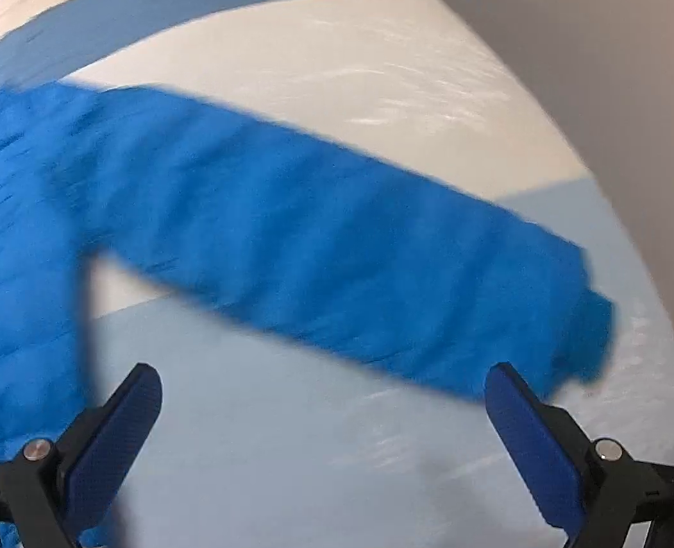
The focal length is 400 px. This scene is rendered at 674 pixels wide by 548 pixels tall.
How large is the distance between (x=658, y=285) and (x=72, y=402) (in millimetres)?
447

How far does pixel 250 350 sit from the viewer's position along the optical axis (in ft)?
0.763

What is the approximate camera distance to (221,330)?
23.7cm

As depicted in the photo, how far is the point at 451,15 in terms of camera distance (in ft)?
1.227

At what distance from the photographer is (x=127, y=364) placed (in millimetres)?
226

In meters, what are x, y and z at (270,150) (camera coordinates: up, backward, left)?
(0.089, -0.275, 0.048)

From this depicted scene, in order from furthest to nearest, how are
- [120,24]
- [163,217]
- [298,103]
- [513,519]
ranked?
1. [120,24]
2. [298,103]
3. [163,217]
4. [513,519]

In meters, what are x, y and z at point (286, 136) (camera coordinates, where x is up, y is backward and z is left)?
(0.102, -0.281, 0.037)

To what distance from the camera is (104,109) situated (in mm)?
287

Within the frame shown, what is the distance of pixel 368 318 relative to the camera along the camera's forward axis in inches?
9.25

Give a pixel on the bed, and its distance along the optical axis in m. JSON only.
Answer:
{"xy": [323, 513], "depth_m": 0.197}

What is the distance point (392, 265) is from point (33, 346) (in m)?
0.254

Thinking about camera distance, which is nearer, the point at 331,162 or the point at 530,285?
the point at 530,285

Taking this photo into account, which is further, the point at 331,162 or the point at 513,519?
the point at 331,162

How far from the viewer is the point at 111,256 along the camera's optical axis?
0.255 meters

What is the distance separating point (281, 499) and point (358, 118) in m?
0.278

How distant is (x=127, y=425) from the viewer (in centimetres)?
8.6

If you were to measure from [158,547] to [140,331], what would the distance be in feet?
0.466
